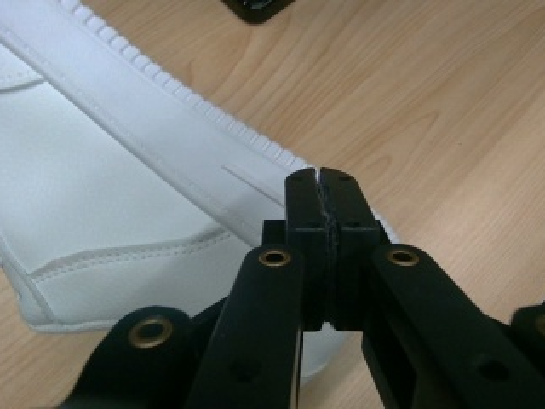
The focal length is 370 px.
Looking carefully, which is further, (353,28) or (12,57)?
(353,28)

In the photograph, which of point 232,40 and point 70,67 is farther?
point 232,40

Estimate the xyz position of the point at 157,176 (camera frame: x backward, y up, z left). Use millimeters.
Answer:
(-134, 10, 41)

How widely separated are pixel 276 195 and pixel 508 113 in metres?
0.208

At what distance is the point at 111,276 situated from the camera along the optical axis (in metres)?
0.129

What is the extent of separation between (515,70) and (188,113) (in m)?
0.240

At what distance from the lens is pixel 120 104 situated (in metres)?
0.135

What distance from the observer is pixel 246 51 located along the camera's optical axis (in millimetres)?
243

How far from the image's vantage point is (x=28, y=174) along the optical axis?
0.132m

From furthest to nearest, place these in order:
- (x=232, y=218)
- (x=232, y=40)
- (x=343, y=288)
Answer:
(x=232, y=40)
(x=232, y=218)
(x=343, y=288)

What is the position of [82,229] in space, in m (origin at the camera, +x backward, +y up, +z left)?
(-0.130, -0.009, 0.065)

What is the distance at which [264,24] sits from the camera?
24.9cm

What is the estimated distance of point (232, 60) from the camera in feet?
0.790

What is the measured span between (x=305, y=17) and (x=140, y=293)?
21.2 cm

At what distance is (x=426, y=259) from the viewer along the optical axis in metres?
0.076

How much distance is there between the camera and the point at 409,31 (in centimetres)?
25.4

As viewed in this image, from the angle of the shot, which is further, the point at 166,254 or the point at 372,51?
the point at 372,51

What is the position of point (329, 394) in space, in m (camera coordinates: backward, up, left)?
(-0.195, -0.101, -0.030)

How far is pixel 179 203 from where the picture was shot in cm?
13.3

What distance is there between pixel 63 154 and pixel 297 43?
17.0 cm

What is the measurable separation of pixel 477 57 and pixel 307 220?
0.239m

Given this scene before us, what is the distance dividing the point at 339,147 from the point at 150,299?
14.7 centimetres

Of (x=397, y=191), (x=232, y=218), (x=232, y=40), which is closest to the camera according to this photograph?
(x=232, y=218)
